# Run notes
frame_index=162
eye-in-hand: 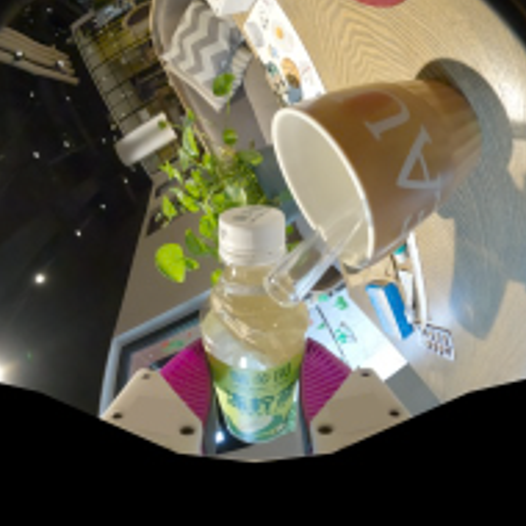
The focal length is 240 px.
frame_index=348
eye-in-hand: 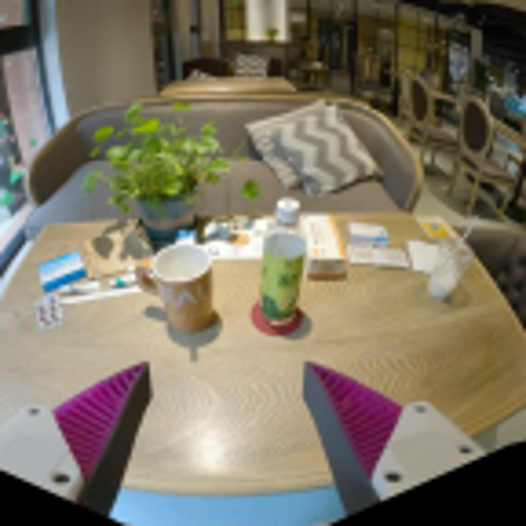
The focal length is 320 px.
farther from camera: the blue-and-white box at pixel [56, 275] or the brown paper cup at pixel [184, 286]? The blue-and-white box.
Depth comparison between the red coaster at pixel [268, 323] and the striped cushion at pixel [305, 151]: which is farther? The striped cushion.
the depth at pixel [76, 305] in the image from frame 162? Around 1.79 meters.
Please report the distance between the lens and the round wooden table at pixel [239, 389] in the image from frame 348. Around 0.44 meters.
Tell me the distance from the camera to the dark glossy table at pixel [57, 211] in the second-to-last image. Around 2.23 meters.
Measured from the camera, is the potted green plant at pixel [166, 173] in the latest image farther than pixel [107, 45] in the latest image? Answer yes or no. No.
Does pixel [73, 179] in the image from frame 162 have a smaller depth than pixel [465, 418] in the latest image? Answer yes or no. No.
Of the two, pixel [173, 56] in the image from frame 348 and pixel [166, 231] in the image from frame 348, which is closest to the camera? Pixel [166, 231] in the image from frame 348.
